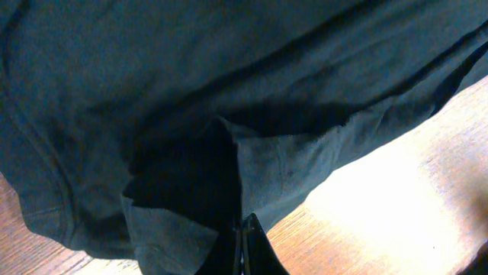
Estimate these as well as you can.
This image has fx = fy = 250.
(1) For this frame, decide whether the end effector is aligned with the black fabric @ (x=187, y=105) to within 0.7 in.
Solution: Nope
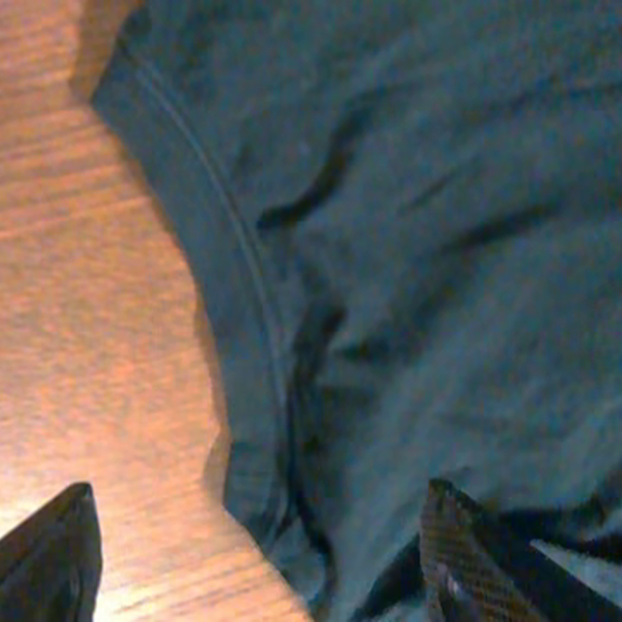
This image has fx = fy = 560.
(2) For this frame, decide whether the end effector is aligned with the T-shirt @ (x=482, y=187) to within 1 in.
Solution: Nope
